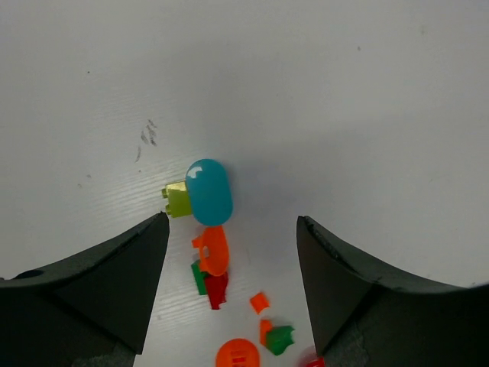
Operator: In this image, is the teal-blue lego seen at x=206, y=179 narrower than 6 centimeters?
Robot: Yes.
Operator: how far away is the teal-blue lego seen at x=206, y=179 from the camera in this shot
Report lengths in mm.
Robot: 276
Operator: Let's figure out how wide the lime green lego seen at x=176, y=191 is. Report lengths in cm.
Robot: 1.9
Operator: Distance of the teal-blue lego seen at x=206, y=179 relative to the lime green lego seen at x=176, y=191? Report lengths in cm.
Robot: 3.0
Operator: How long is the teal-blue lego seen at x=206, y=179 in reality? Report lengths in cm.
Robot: 6.2
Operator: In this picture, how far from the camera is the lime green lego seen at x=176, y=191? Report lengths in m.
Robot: 0.274
